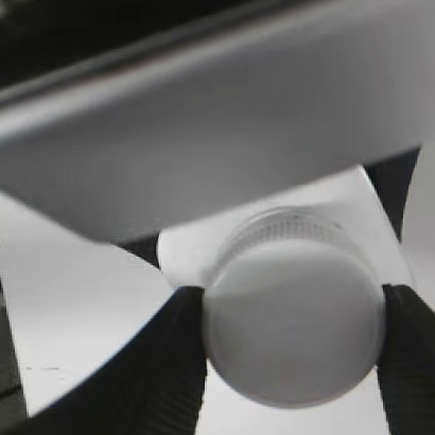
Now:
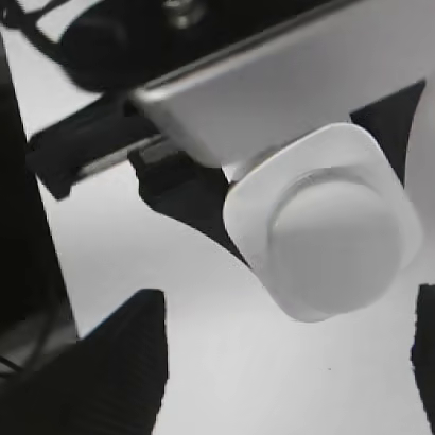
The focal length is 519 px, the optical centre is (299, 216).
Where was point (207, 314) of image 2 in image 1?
hidden
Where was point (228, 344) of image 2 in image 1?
hidden
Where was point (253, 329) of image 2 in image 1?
hidden
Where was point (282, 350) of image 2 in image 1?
hidden
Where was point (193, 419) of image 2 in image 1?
out of view
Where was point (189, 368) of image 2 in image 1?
hidden
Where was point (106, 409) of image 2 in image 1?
on the gripper
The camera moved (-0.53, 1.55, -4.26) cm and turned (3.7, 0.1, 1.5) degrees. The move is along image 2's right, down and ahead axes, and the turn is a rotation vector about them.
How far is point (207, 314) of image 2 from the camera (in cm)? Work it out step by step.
In image 1: hidden, so can't triangulate
Depth by eye ≈ 28.4 cm
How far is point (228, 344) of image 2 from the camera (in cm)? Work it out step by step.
In image 1: hidden, so can't triangulate
Depth by eye ≈ 28.8 cm
